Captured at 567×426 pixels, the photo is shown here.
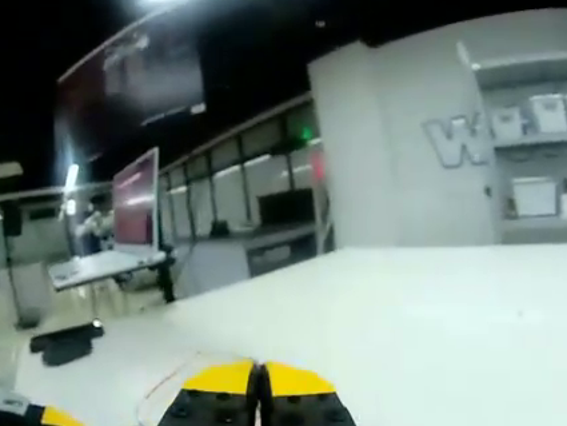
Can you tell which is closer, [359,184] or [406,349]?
[406,349]

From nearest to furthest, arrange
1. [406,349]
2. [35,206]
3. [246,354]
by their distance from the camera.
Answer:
[406,349] → [246,354] → [35,206]

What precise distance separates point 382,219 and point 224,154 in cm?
305.3

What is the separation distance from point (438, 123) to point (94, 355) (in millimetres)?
2853

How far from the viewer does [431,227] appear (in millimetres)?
2422

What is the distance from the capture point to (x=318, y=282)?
714 mm

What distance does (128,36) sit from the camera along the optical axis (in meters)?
0.571

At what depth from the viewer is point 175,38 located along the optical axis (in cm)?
53.9

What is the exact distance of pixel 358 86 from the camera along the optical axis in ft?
8.402

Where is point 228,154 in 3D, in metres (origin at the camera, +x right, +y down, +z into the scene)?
(-0.905, -0.998, 4.633)

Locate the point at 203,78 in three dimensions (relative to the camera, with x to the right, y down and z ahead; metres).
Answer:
(-0.161, -0.289, 0.533)

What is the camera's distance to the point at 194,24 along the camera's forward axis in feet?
1.735

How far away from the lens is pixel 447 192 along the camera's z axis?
7.559 ft

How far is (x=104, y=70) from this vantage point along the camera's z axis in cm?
60.2

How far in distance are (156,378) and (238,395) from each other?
0.313m

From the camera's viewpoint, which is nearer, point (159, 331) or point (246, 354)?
point (246, 354)

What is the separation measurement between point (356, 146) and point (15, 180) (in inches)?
192.24

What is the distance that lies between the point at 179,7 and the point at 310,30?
2.438 m

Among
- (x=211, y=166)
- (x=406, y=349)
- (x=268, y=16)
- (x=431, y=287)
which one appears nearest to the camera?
(x=406, y=349)

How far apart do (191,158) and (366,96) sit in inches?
147.00

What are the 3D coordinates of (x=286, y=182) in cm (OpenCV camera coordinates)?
(4.3, -43.7, 402.2)

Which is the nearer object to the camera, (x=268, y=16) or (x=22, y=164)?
(x=268, y=16)

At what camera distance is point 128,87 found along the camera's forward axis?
0.582 meters
